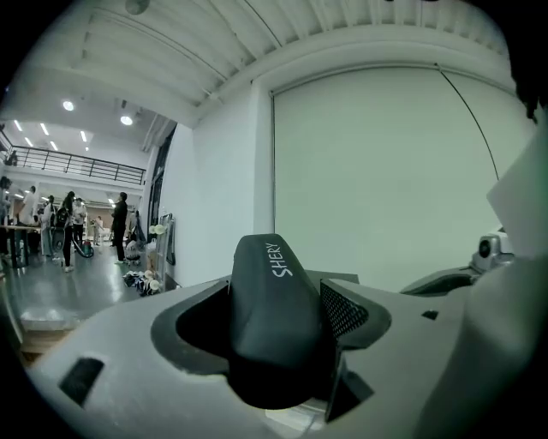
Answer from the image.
<question>Which would the camera see as farther away: pixel (286,131) or pixel (193,182)?</question>
<answer>Pixel (193,182)</answer>
<question>Seen from the camera, which is farther off, pixel (347,216) or pixel (156,240)?</question>
<answer>Pixel (156,240)</answer>
<question>Out of pixel (219,190) and pixel (171,242), which is closer in?</question>
<answer>Pixel (219,190)</answer>
<question>Camera distance of pixel (238,157), in cm?</question>
<answer>91.3 cm</answer>
<question>Distance between pixel (193,182) and pixel (156,240) please
Use cm.</question>
<answer>137.7 cm</answer>
<question>Give me the direct distance from pixel (238,157) to pixel (219,190). Use cm.</question>
<answer>31.1 cm</answer>
